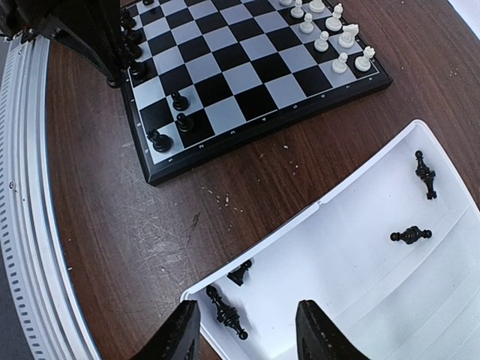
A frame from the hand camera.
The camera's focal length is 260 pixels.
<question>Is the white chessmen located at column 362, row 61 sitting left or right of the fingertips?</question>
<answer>right</answer>
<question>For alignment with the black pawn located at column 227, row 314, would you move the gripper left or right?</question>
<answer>left</answer>
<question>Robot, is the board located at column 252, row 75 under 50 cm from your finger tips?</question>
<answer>Yep</answer>
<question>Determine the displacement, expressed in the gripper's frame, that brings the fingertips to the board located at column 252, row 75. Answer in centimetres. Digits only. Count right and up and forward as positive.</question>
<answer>(0.6, 8.4, 20.2)</answer>
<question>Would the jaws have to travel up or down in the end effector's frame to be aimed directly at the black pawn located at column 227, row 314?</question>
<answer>down</answer>
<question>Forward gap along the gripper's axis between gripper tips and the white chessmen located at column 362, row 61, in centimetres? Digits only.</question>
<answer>19.9</answer>
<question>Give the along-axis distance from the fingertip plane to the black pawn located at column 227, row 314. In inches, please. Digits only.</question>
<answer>2.8</answer>
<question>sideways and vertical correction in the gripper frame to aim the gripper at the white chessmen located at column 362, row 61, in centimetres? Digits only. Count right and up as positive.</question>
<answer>(12.4, 10.7)</answer>
